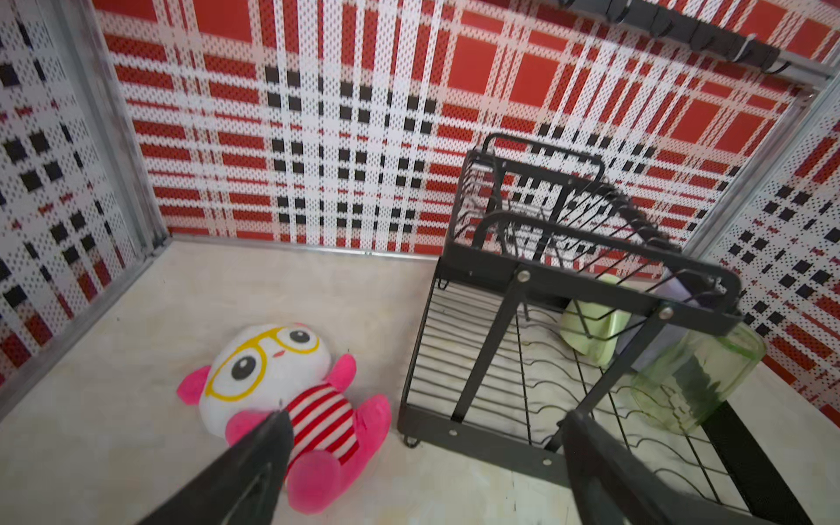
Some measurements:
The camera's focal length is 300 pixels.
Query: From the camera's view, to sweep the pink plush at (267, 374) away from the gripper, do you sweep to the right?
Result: No
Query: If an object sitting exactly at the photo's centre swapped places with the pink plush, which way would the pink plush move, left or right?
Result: Right
